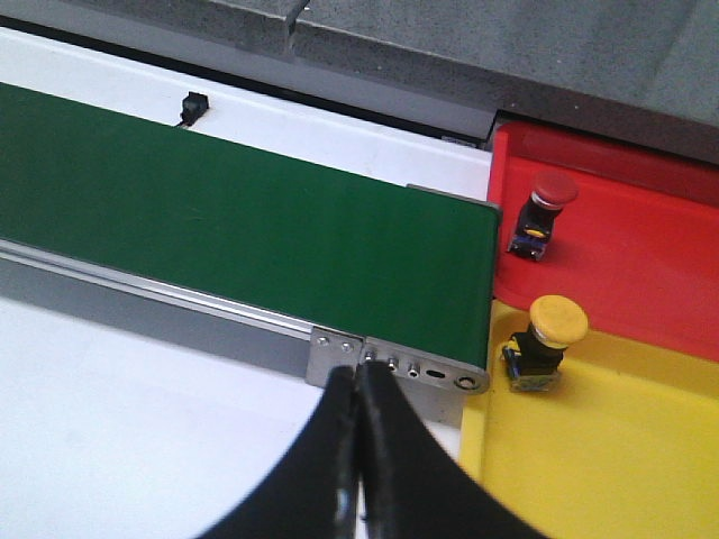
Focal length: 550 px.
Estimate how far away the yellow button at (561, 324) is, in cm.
36.3
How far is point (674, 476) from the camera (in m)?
0.376
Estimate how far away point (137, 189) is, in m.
0.402
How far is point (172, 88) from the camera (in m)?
0.613
